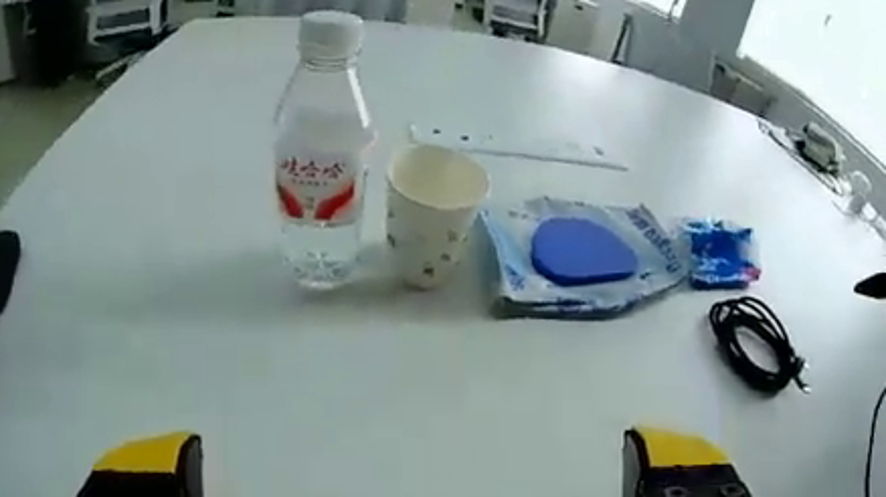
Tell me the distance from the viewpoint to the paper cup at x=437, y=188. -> ~28.4 centimeters
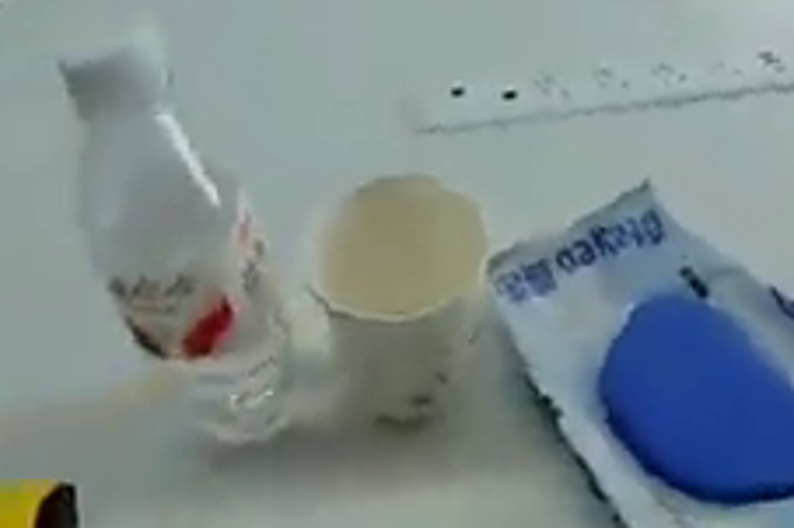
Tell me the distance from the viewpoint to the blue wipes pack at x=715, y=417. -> ~27.0 centimeters
